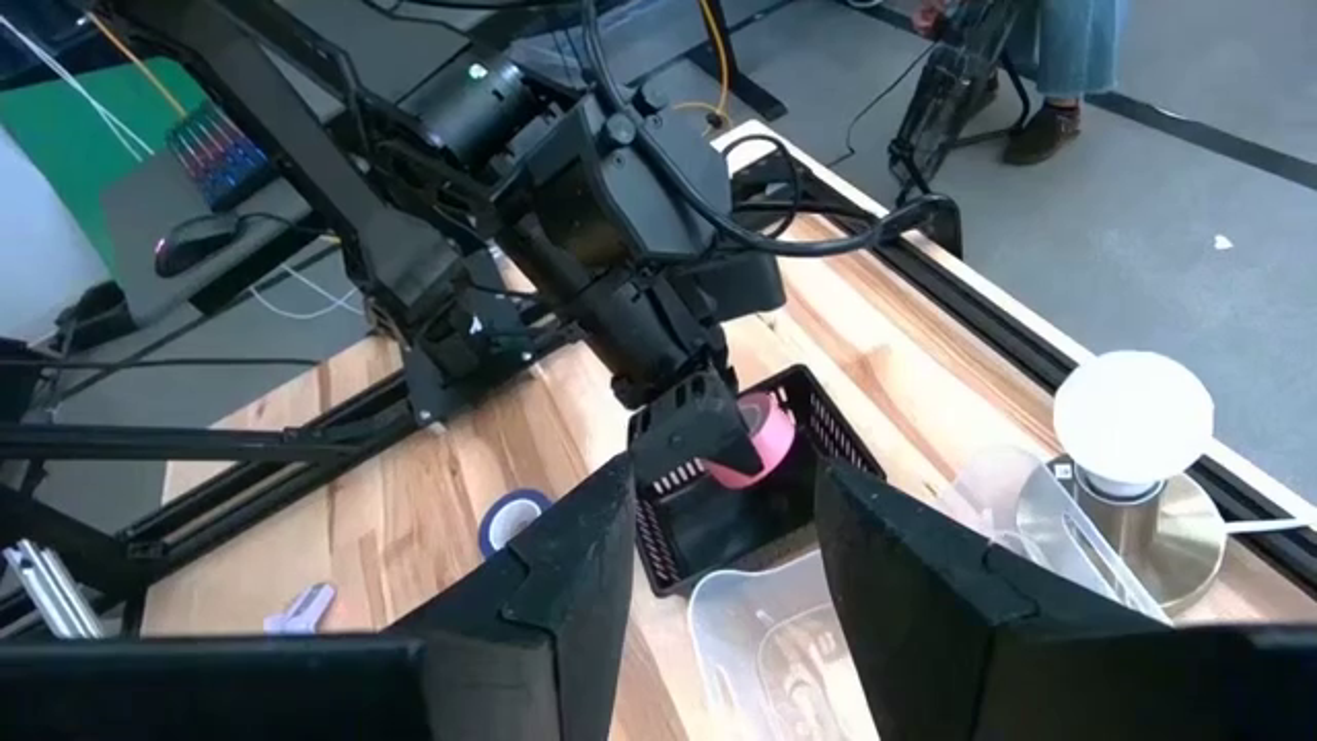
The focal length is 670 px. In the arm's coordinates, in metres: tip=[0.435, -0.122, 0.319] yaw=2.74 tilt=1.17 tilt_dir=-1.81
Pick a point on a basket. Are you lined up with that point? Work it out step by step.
Basket: at (710, 525)
Where the gripper would land, going straight down: below the image
Error right in the image: about -0.092 m
Error up in the image: about 0.184 m
Image right, in the arm's axes = (cos(yaw), sin(yaw)) = (cos(2.74), sin(2.74)) = (-0.920, 0.391)
Image up, in the arm's axes = (-sin(yaw), cos(yaw)) = (-0.391, -0.920)
Move = error right * image right + error up * image up = -0.092 * (-0.920, 0.391) + 0.184 * (-0.391, -0.920) = (0.013, -0.205) m
New position = tip + move = (0.435, -0.122) + (0.013, -0.205) = (0.448, -0.327) m
Length of the move = sqrt(0.013^2 + (-0.205)^2) = 0.205 m
Lined up (within 0.02 m)? 0.205 >= 0.02, so no
